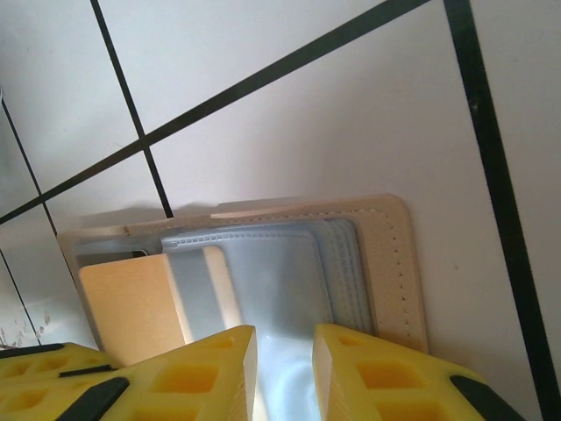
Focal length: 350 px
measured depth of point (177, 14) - 9.6cm
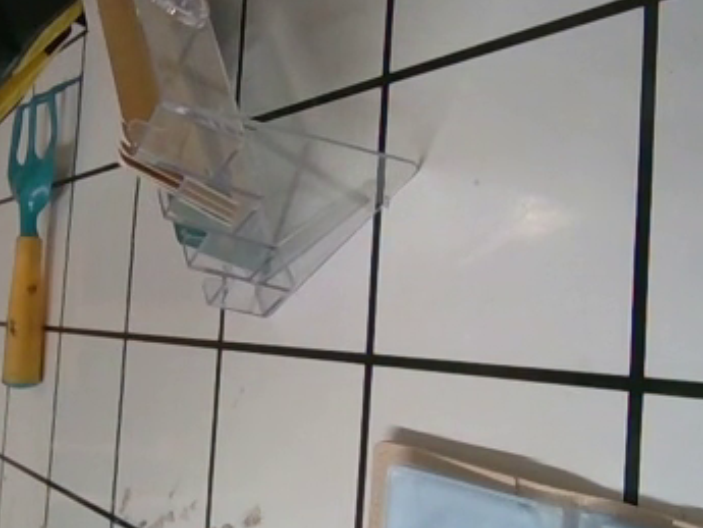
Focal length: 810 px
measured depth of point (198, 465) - 36.3cm
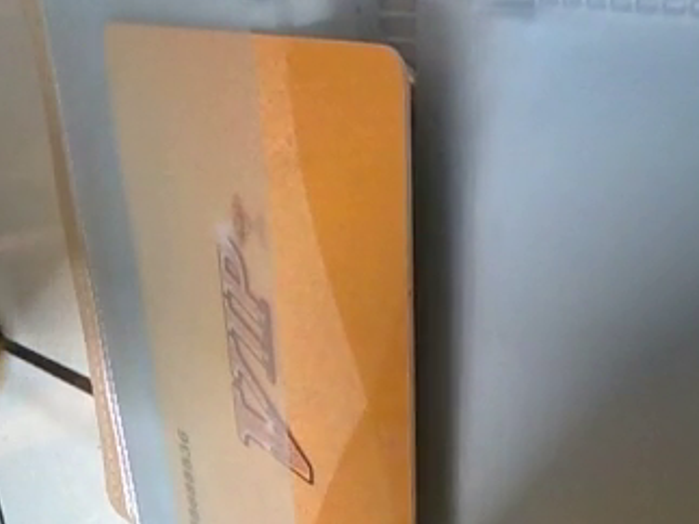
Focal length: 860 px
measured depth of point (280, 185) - 8.7cm
